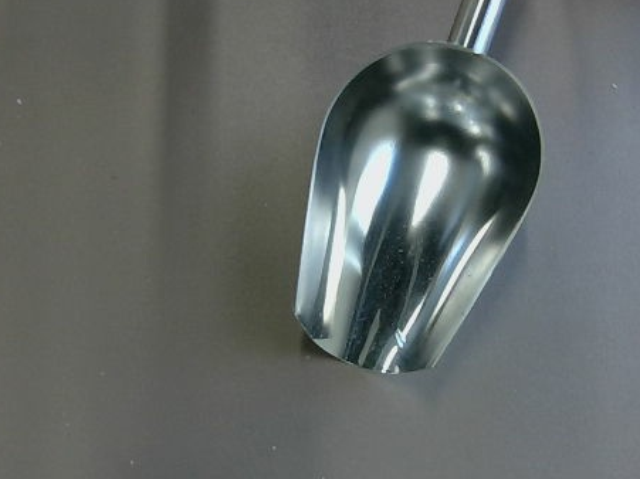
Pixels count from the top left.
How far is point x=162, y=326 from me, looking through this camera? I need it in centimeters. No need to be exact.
Around 32 cm.
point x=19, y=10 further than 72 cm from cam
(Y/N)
N.
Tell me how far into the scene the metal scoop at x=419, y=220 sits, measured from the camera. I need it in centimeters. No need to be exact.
Around 30 cm.
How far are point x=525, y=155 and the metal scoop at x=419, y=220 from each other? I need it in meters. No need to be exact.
Around 0.05 m.
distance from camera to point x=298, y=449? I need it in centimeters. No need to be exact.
Around 31 cm.
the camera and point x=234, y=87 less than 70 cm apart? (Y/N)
Y.
